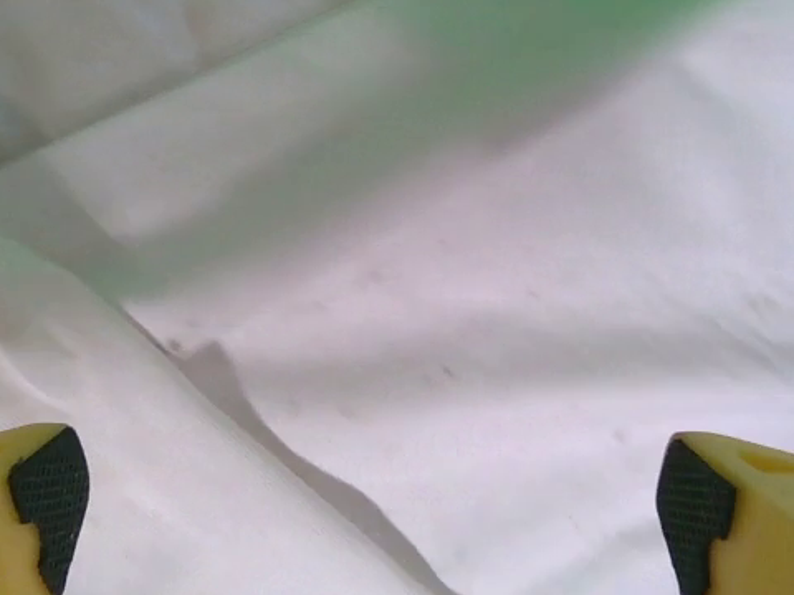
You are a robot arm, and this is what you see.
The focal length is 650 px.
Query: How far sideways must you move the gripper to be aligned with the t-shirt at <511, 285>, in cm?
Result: 3.7 cm right
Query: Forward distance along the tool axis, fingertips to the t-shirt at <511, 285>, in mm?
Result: about 79 mm
